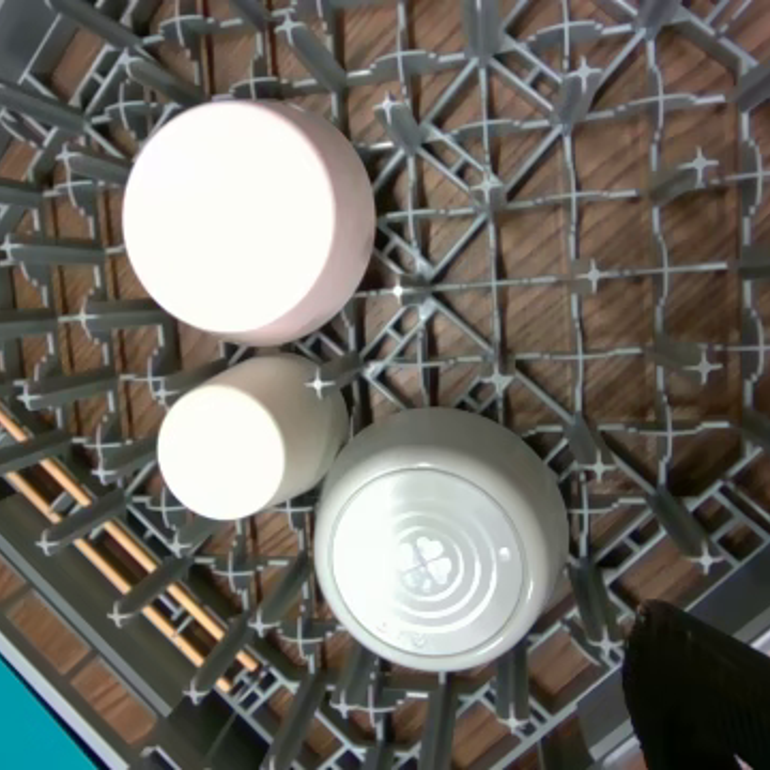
- Give me the direct distance from the small pale pink-white round plate at (251,214) to the round white bowl at (437,561). Tell me briefly.
- I'd say 6.5 inches.
- I need the length of the white cup. Tell me briefly.
- Maybe 3.4 inches.
- check: width of the small pale pink-white round plate < 2.4 inches?
- no
